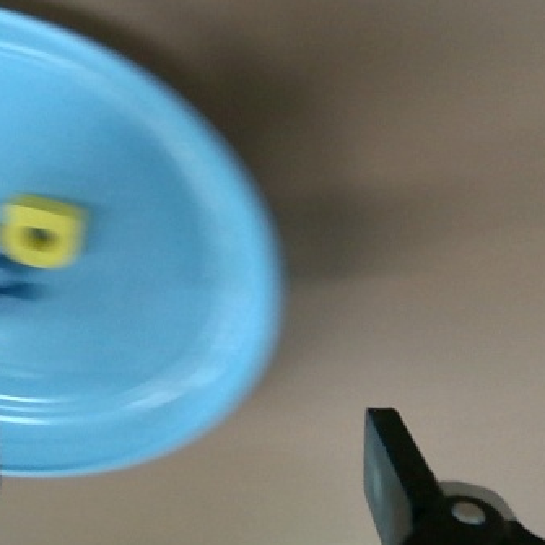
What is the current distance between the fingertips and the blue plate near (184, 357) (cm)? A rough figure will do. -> 7
